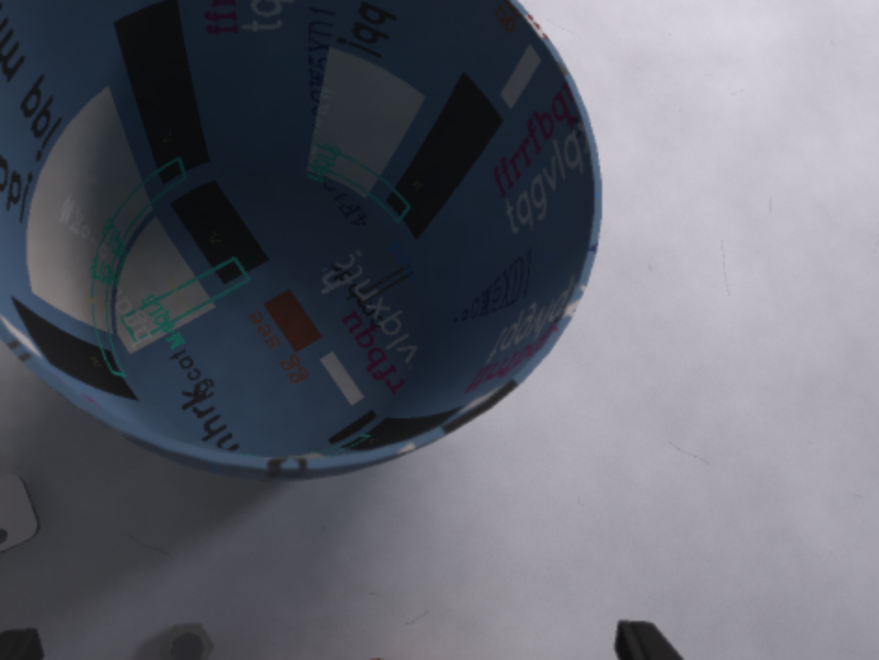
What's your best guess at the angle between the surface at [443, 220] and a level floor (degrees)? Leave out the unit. 77
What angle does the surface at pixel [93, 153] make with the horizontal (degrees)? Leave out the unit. 79
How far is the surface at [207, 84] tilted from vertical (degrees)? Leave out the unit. 11
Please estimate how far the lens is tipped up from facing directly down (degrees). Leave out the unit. 24
